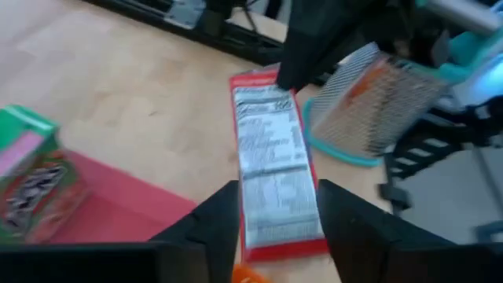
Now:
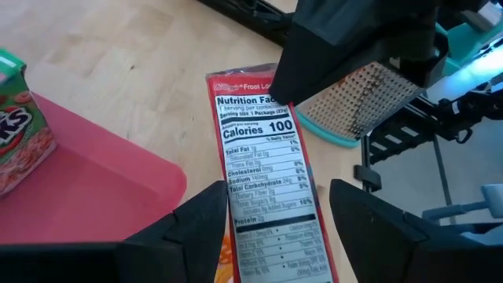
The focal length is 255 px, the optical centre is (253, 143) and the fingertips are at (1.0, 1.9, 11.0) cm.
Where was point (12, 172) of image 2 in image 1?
[50, 220]
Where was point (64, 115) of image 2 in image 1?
[94, 165]
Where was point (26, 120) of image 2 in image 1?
[62, 173]
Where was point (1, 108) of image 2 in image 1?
[41, 165]
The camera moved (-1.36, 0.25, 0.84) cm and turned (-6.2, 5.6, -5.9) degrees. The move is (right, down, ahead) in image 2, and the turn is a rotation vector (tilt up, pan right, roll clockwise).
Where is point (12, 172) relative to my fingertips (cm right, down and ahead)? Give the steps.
Match in image 1: (50, 220)
Lens distortion: small
Corrected for the turn = (50, 220) rotated by (6.2, -5.6, 5.9) degrees = (5, 173)
Disparity in x = 5 - 12 = -7 px, too small to triangulate
Estimated depth ≈ 20.6 cm
Right of the camera ≈ -19.7 cm
Down from the camera ≈ 2.3 cm
Offset = (right, down, depth) - fingertips = (-19.7, 2.3, 20.6) - (1.0, 1.9, 11.0) = (-20.7, 0.4, 9.6) cm
Between the fingers? no
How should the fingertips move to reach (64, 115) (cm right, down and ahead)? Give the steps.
Match in image 1: (94, 165)
Lens distortion: small
Corrected for the turn = (94, 165) rotated by (6.2, -5.6, 5.9) degrees = (57, 119)
Disparity in x = 57 - 64 = -7 px, too small to triangulate
Estimated depth ≈ 21.3 cm
Right of the camera ≈ -16.0 cm
Down from the camera ≈ -2.4 cm
Offset = (right, down, depth) - fingertips = (-16.0, -2.4, 21.3) - (1.0, 1.9, 11.0) = (-17.0, -4.3, 10.3) cm
Between the fingers? no
